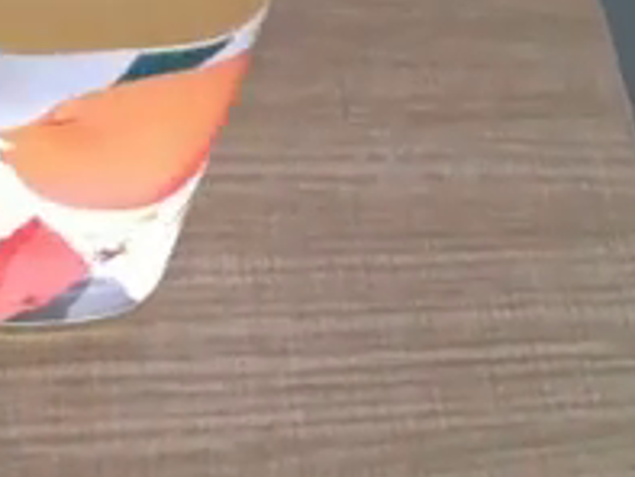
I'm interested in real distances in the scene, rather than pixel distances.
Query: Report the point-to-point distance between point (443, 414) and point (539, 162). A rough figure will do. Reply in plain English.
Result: Straight line: 8 cm.
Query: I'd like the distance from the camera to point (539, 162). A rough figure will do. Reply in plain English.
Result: I'd estimate 29 cm.
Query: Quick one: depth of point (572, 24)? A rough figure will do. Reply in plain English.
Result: 31 cm or so.
